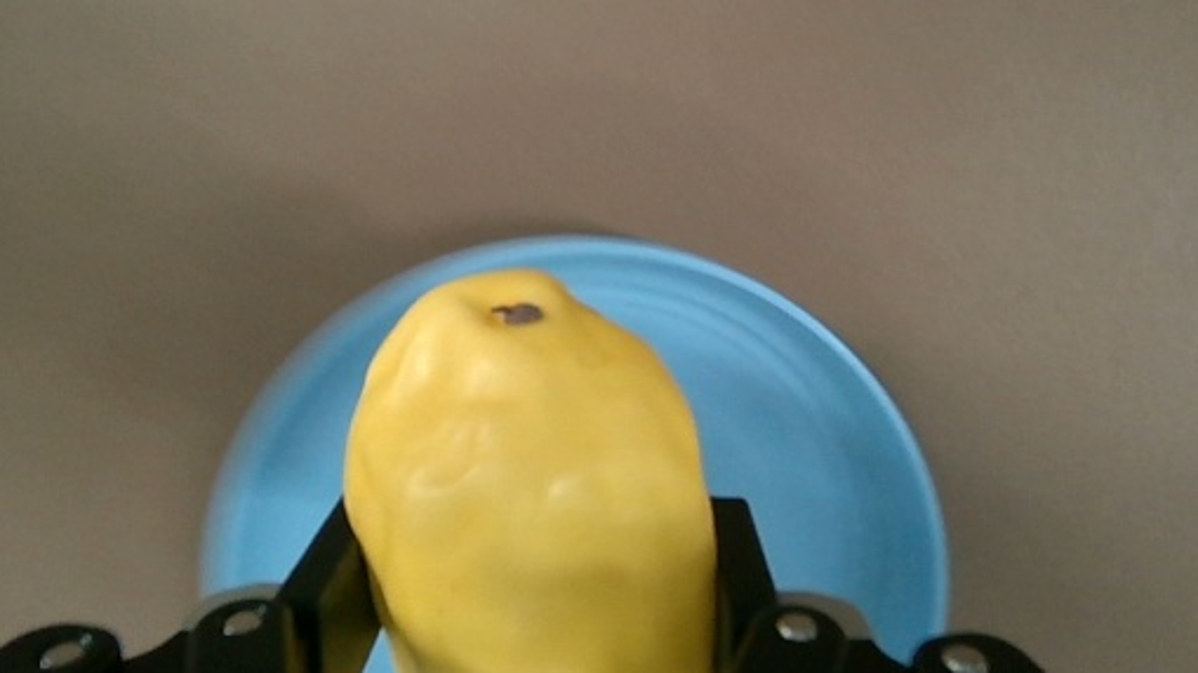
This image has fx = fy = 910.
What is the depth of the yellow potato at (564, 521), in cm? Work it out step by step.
Physical size ≈ 5.6 cm
Endpoints: (349, 521), (711, 521)
Apparent size = 711 − 349 = 362 px
Depth = focal length × physical size ÷ apparent size = 910 × 5.6 ÷ 362 = 14.1 cm
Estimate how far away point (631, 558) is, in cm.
13.1
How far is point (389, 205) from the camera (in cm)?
25.8
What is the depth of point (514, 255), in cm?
24.3
